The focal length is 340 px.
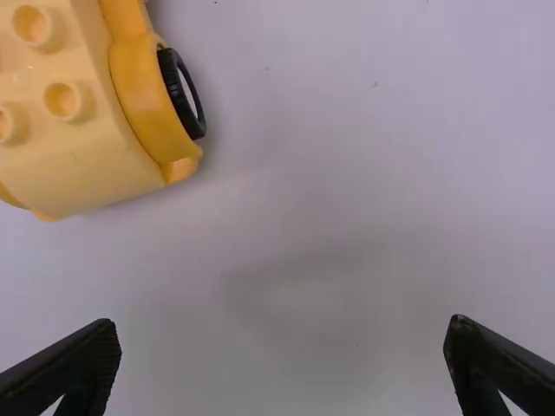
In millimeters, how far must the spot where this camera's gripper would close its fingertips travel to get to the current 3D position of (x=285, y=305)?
31

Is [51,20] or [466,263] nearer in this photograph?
[51,20]

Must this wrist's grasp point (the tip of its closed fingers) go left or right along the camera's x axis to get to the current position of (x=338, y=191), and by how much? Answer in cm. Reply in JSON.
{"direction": "right", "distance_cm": 2.0}

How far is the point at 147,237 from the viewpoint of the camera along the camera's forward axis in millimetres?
121

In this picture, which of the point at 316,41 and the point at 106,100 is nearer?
the point at 106,100

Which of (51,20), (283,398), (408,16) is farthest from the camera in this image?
(283,398)

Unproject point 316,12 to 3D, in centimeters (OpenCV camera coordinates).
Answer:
(1.2, -6.5, 11.0)

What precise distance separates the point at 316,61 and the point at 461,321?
0.293 ft

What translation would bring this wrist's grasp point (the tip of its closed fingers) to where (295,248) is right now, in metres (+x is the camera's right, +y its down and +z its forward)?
(0.005, -0.022, 0.028)

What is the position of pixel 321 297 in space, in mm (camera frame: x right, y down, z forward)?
(16, 32, 126)

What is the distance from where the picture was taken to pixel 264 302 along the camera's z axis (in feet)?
0.412

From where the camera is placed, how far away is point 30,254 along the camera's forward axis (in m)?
0.121

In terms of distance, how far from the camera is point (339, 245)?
0.402 ft

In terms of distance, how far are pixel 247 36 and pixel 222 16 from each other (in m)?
0.010

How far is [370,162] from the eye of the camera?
118 mm

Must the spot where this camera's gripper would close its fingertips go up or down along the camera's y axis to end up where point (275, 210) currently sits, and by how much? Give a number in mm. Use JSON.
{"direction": "up", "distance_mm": 35}

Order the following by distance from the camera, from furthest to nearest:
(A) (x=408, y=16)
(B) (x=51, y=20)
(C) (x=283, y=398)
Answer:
(C) (x=283, y=398)
(A) (x=408, y=16)
(B) (x=51, y=20)

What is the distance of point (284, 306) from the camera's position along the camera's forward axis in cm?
12.6

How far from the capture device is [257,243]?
12.2 cm

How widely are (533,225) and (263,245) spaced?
0.325 feet

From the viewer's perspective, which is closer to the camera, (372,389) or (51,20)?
(51,20)

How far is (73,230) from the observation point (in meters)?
0.120

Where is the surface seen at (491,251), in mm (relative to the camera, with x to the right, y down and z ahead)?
(78, 15, 124)

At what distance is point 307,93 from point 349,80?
0.015m

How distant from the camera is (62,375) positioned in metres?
0.072

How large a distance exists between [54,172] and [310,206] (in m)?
0.076

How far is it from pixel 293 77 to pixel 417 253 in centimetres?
7.6
